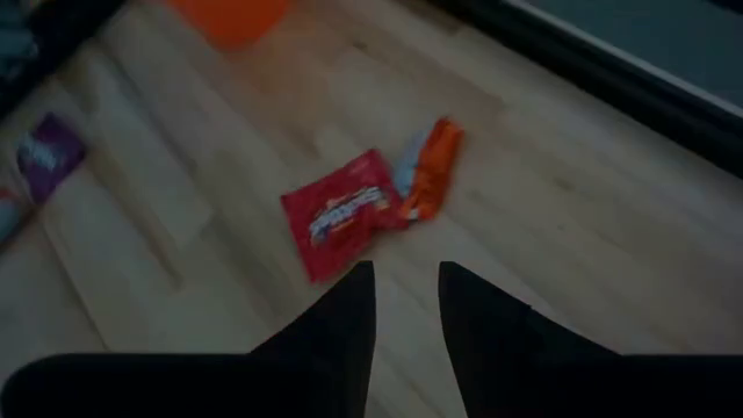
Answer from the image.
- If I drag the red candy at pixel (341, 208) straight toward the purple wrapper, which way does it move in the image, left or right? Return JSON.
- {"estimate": "left"}
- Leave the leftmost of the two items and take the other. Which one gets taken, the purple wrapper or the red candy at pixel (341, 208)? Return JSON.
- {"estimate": "the red candy"}
